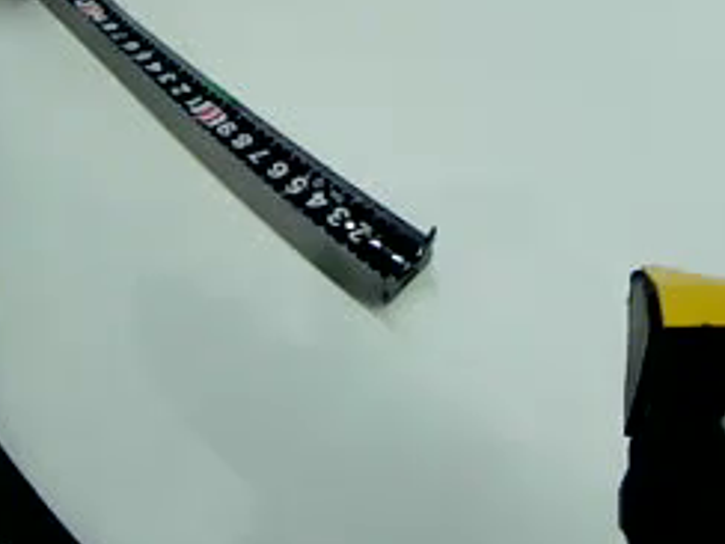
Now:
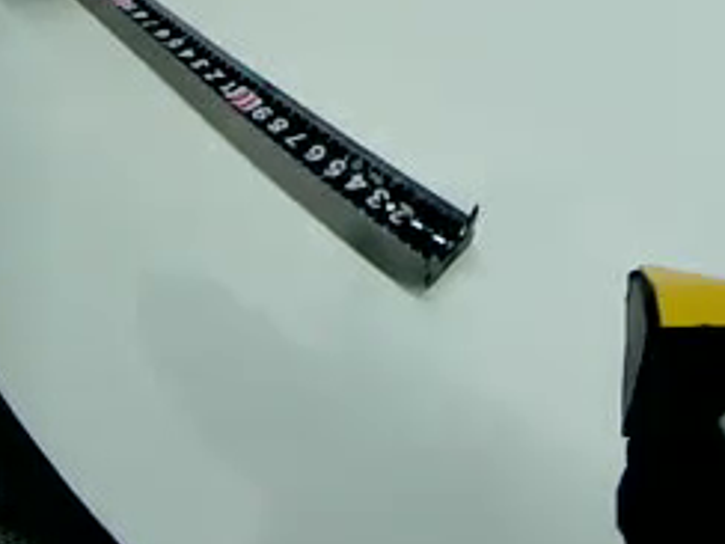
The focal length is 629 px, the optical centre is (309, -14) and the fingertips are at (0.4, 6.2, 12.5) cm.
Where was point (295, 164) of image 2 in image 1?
[258, 181]
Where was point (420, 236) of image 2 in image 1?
[378, 255]
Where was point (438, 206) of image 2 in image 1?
[397, 226]
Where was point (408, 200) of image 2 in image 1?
[368, 219]
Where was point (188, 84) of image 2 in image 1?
[155, 98]
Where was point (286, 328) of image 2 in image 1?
[249, 342]
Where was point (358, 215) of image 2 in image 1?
[318, 233]
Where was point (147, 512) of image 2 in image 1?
[115, 519]
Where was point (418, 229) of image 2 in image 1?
[377, 248]
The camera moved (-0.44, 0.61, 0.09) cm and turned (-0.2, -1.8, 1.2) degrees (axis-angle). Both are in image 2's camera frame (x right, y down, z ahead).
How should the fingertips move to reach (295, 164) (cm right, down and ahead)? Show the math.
Same point in image 1: (258, 181)
Lens distortion: too large to triangulate
Depth by eye ≈ 21.7 cm
Right of the camera ≈ -0.5 cm
Down from the camera ≈ 6.4 cm
From the fingertips = (right, down, depth) − fingertips = (-0.5, 6.4, 21.7) − (0.4, 6.2, 12.5) = (-0.9, 0.2, 9.2) cm
Would the fingertips close on that exact spot? no
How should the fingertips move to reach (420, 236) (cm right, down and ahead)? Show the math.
Same point in image 1: (378, 255)
Lens distortion: too large to triangulate
Depth by eye ≈ 18.7 cm
Right of the camera ≈ 3.5 cm
Down from the camera ≈ 8.0 cm
From the fingertips = (right, down, depth) − fingertips = (3.5, 8.0, 18.7) − (0.4, 6.2, 12.5) = (3.1, 1.8, 6.2) cm
Would the fingertips close on that exact spot? no
